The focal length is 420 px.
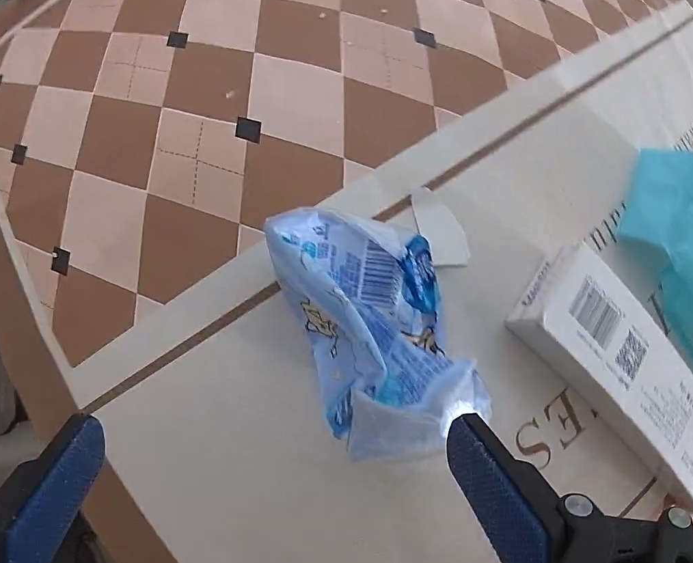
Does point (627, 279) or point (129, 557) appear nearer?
point (129, 557)

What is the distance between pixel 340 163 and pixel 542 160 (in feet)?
0.380

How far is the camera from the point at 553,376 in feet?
0.651

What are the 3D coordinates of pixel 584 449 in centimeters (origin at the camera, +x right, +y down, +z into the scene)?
(13.9, 9.0, 19.6)

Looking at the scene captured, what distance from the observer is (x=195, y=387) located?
18.4 cm

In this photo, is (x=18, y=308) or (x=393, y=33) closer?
(x=18, y=308)

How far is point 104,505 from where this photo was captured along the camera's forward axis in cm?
16.8

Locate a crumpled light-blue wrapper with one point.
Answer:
[375,332]

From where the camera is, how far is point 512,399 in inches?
7.63

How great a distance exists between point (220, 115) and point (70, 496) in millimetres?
193

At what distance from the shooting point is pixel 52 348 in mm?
177

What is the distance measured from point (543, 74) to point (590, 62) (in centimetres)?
5.7

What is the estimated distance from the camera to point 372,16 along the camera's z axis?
8.85 inches

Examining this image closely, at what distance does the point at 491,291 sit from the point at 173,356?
0.516 ft

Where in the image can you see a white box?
(619, 359)

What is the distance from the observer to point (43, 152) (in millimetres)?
193

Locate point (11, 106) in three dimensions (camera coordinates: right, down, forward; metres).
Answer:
(-0.216, -0.122, 0.194)

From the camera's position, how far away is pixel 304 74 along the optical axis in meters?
0.212
